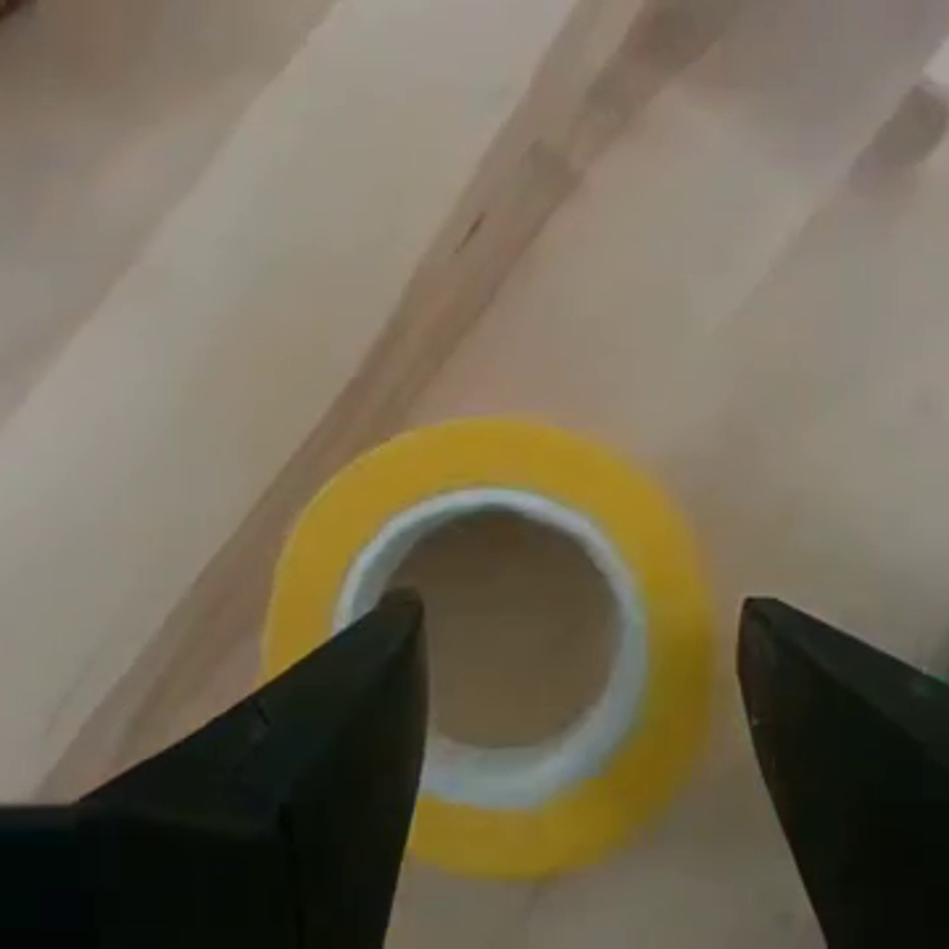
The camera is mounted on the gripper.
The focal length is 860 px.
Judging by the wrist camera, the tool tip reaches alignment with the yellow tape at (481, 452) by moving up.
